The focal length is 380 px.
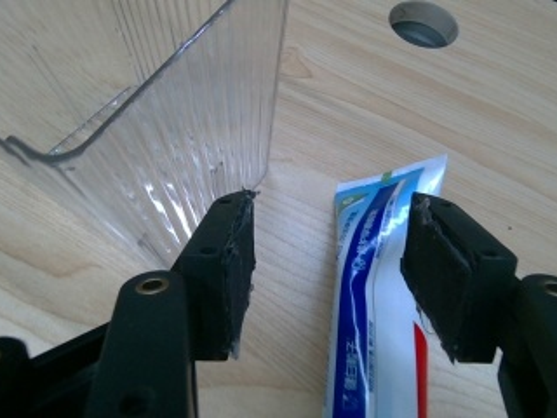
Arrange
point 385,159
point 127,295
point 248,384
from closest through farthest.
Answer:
point 127,295
point 248,384
point 385,159

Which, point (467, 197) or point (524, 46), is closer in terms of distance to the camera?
point (467, 197)

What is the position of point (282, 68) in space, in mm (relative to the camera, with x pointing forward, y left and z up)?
(235, -3, 87)

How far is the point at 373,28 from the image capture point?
0.255 m

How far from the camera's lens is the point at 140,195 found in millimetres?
107

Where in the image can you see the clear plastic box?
(148,105)

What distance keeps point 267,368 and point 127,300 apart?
0.107 metres

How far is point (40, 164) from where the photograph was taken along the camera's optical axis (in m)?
0.080

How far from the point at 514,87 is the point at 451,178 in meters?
0.090

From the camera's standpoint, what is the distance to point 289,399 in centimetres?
15.4

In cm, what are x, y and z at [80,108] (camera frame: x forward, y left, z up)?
(21.4, 10.9, 5.5)

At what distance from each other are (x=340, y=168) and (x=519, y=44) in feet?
0.564

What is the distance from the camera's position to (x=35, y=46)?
0.207m

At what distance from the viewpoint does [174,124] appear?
10.1cm

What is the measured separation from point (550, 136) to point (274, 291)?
19.1cm

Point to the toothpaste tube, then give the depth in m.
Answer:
[373,288], 0.140 m

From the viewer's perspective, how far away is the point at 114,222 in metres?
0.109

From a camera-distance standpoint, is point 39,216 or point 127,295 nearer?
point 127,295

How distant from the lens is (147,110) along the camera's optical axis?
0.087 metres
